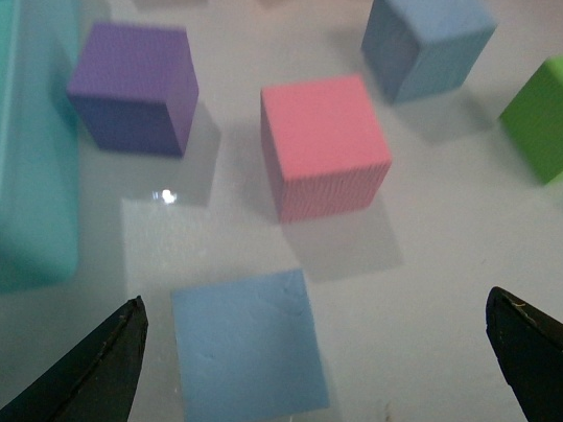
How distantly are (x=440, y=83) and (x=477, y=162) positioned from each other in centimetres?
6.4

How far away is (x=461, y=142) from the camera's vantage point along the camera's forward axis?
0.303 meters

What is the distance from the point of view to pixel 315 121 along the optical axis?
228 mm

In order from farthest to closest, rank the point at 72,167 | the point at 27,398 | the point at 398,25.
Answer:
the point at 398,25 → the point at 72,167 → the point at 27,398

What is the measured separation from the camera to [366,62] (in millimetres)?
334

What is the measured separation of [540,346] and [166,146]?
0.238 metres

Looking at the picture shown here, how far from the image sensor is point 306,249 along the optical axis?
0.262 m

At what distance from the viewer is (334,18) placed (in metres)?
0.355

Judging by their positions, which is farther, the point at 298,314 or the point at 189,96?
the point at 189,96

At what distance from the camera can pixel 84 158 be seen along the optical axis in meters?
0.280

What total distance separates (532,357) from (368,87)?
0.876ft

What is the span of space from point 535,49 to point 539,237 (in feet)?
0.570

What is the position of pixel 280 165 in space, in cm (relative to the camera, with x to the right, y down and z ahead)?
(-0.1, -2.4, 21.6)

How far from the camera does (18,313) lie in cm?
23.5

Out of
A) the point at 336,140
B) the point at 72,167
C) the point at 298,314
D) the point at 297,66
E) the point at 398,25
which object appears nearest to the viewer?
the point at 298,314

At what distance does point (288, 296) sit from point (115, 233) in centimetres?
13.4

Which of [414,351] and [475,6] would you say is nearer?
[414,351]

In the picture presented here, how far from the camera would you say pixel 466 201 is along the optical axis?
0.282 metres

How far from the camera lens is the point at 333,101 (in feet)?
0.768

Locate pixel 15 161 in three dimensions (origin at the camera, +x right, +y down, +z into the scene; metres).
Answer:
(-0.112, -0.021, 0.169)

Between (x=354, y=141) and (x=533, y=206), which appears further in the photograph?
(x=533, y=206)

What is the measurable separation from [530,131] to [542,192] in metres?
0.043

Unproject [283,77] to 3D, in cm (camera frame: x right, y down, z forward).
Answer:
(0.2, -10.4, 32.3)
